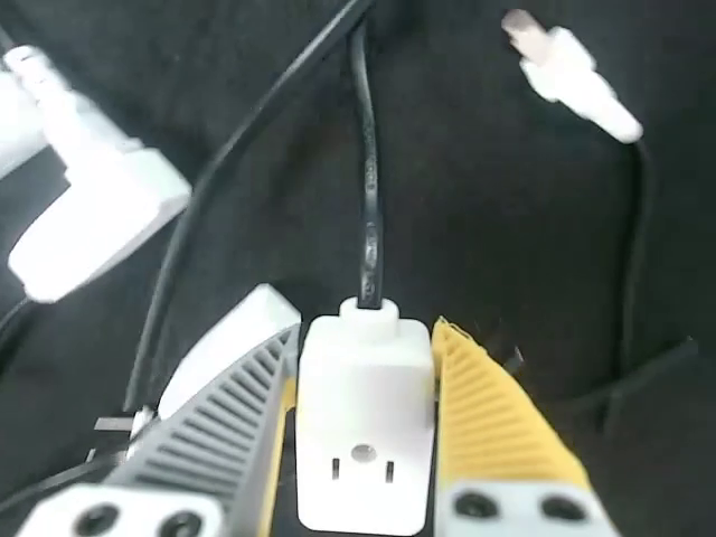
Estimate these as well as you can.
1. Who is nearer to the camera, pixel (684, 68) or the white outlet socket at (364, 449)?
The white outlet socket at (364, 449)
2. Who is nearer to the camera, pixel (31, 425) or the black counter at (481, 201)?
The black counter at (481, 201)
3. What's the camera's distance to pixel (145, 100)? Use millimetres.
Approximately 161 millimetres
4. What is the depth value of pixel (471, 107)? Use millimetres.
Approximately 166 millimetres
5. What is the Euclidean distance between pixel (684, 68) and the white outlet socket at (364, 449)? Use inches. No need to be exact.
Approximately 6 inches
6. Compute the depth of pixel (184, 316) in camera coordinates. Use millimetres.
Approximately 192 millimetres
